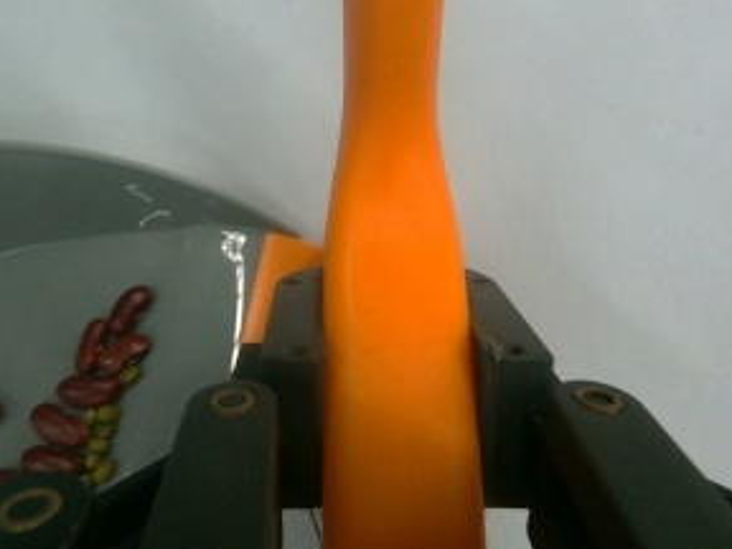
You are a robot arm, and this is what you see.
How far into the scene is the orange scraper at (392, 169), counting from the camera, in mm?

96 mm

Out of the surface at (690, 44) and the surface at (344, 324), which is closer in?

the surface at (344, 324)

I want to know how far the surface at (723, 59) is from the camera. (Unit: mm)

178 mm

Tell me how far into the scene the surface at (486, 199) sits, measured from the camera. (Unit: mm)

161 mm

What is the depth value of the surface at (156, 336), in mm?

146 mm

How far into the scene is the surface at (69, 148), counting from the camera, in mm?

159 mm

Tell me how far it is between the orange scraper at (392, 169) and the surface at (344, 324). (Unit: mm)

29 mm

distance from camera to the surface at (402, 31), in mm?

92 mm

